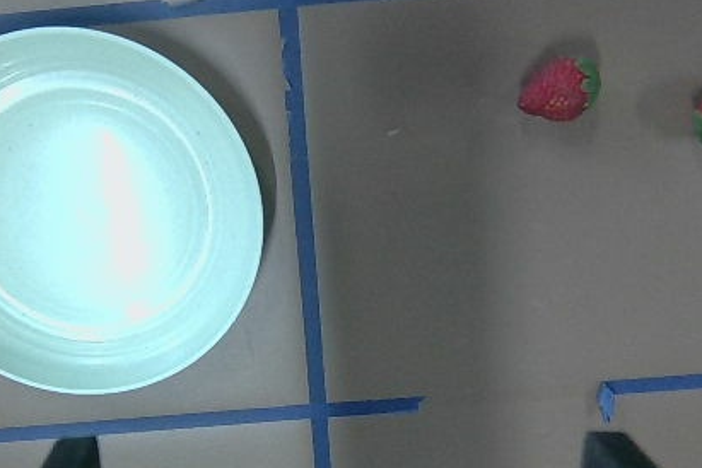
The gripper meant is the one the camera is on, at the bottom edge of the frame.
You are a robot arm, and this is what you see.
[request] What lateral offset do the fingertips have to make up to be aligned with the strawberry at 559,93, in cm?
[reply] right by 11.8 centimetres
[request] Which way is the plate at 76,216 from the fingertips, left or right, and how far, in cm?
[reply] left by 13.0 centimetres
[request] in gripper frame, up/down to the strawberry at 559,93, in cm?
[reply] up by 7.0 centimetres
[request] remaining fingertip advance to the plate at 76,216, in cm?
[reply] 28.0 centimetres
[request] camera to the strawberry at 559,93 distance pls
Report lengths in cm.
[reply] 38.8 centimetres
